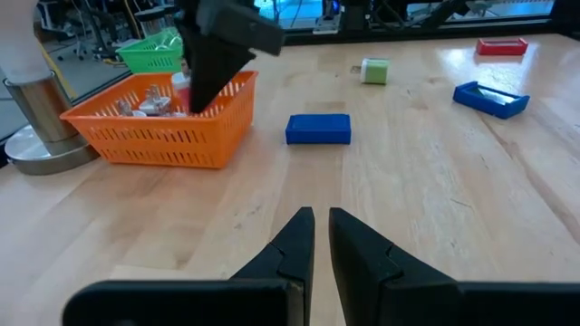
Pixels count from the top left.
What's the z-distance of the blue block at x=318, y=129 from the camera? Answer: 27.7 cm
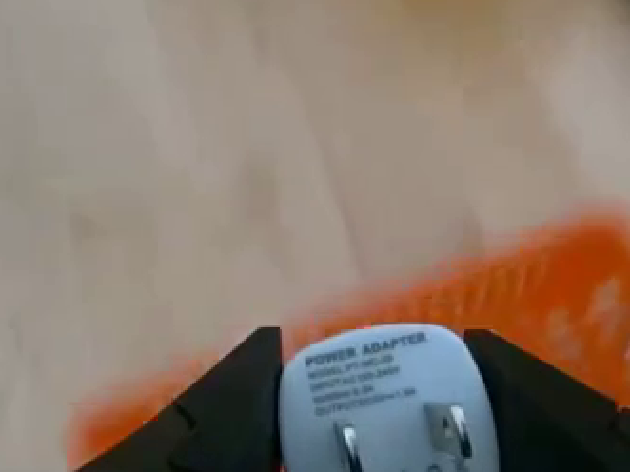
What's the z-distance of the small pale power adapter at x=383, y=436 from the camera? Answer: 8.5 cm
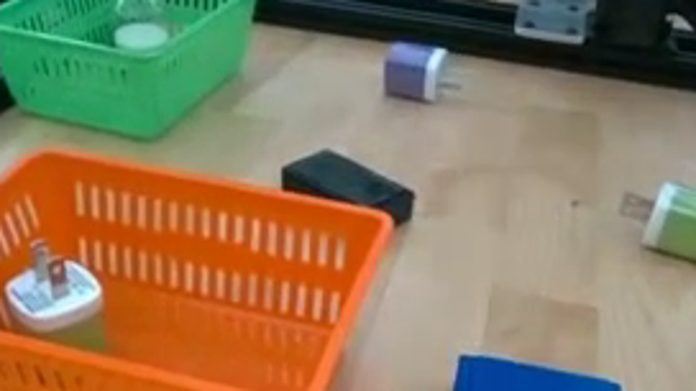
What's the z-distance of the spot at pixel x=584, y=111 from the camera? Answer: 55.1 cm
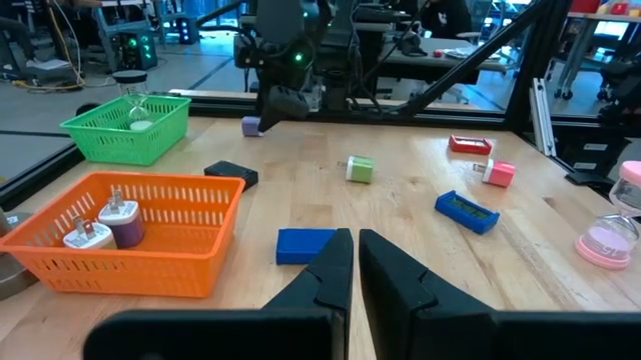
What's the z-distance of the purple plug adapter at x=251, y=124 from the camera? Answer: 53.5 cm
